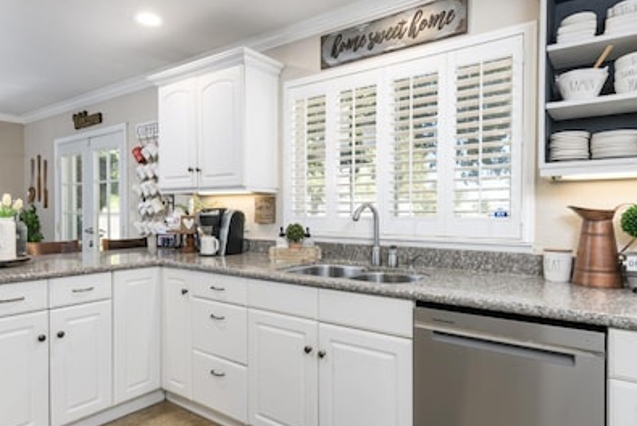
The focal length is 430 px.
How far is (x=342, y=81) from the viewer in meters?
2.71

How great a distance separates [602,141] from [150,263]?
8.05ft

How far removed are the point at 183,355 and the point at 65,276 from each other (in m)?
0.80

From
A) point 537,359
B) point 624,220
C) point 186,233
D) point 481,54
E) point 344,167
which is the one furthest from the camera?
point 186,233

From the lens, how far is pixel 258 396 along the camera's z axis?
2.19m

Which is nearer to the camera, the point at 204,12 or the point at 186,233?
the point at 204,12

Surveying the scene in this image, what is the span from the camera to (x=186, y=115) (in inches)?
127

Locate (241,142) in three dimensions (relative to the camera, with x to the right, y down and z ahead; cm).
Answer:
(-51, -47, 287)

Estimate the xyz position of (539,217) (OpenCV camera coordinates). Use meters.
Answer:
(1.07, 0.02, 2.02)

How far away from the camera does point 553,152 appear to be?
1.78 metres

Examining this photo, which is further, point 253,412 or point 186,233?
point 186,233

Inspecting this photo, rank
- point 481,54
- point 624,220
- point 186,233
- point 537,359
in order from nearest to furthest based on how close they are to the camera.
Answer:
point 537,359 → point 624,220 → point 481,54 → point 186,233

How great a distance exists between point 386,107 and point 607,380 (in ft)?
5.72

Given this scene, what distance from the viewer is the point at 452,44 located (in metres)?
2.27

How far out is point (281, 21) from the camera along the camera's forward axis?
2919mm

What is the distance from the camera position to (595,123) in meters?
1.86

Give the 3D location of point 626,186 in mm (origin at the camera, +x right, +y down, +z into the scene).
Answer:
(1346, -115, 1819)

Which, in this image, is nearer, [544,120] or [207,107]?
[544,120]

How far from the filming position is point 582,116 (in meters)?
1.86

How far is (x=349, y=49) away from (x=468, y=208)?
127cm

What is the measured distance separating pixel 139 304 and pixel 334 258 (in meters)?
1.22

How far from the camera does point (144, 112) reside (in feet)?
14.0

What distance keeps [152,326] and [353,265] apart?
1.31m
